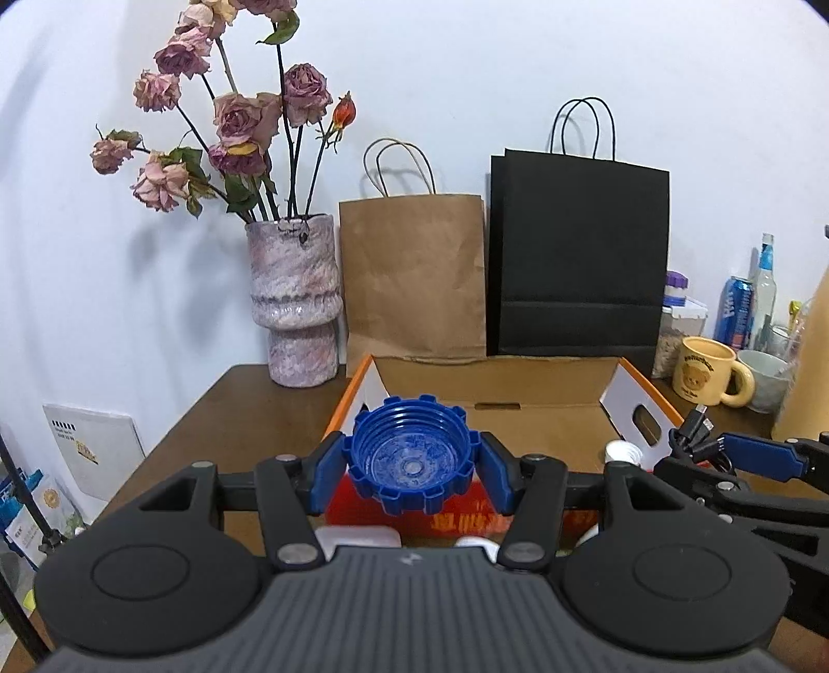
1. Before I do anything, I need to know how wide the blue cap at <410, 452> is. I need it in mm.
Probably around 48 mm.
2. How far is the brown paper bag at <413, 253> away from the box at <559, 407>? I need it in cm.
Roughly 28.6 cm in a straight line.
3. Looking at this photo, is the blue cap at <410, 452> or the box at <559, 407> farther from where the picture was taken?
Farther: the box
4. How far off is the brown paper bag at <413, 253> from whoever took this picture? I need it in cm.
It's roughly 52.3 cm from the lens.
